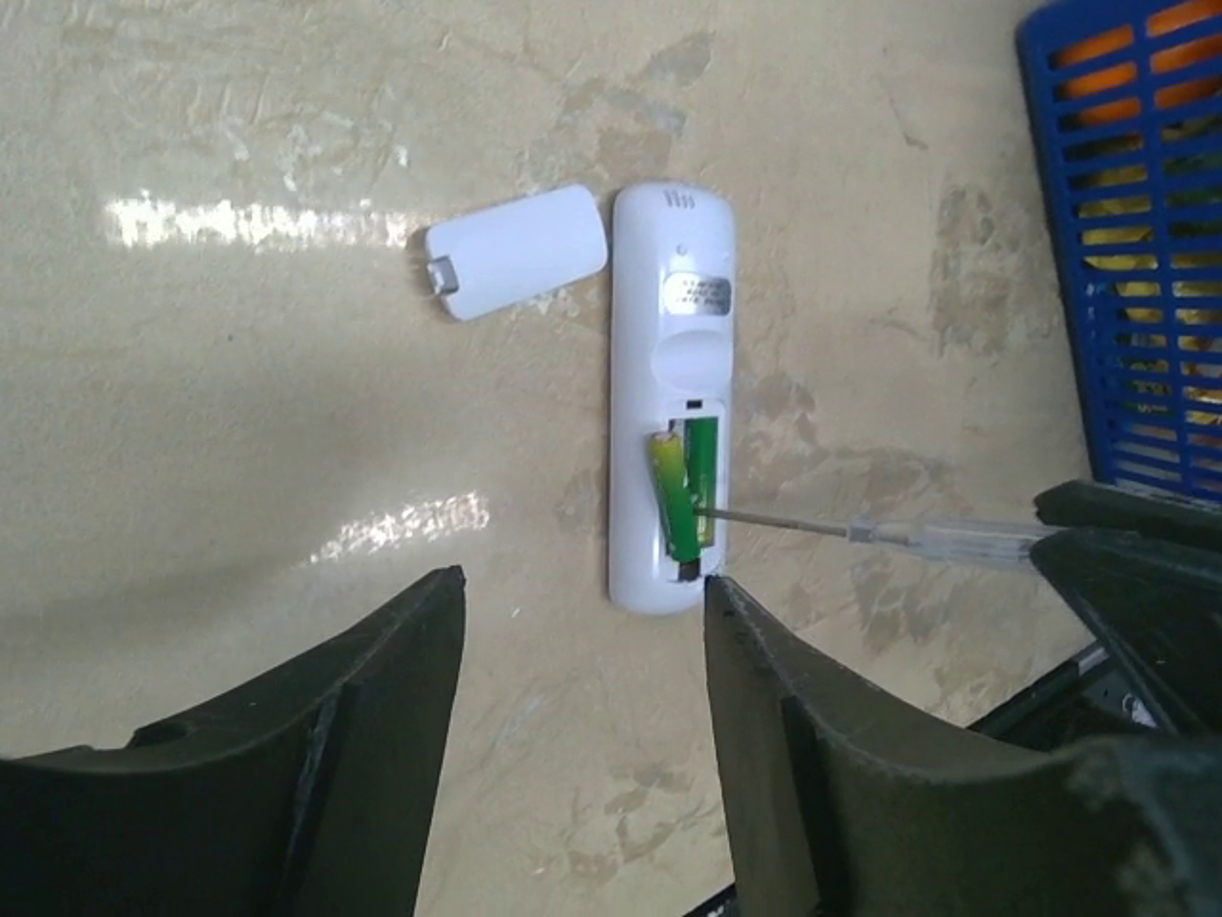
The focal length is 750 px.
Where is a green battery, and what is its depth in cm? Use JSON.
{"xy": [669, 463], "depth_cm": 23.7}
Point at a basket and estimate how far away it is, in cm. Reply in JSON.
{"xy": [1121, 75], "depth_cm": 32.9}
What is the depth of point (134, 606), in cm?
17.7
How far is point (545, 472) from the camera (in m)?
0.238
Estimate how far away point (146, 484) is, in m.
0.175
